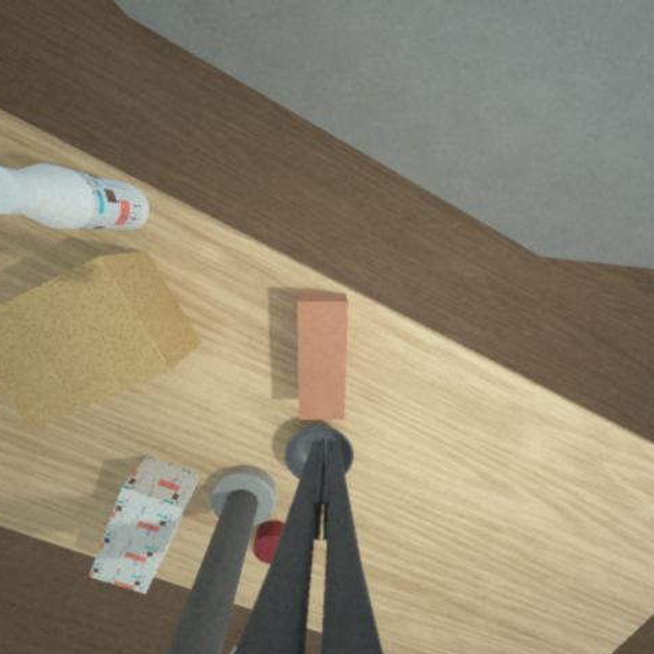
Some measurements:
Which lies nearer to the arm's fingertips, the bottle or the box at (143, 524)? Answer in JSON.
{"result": "bottle"}
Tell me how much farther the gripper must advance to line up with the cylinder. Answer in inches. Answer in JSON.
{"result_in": 10.4}
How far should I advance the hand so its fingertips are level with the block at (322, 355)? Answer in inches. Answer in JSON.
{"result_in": 9.4}
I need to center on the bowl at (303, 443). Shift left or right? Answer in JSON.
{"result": "left"}
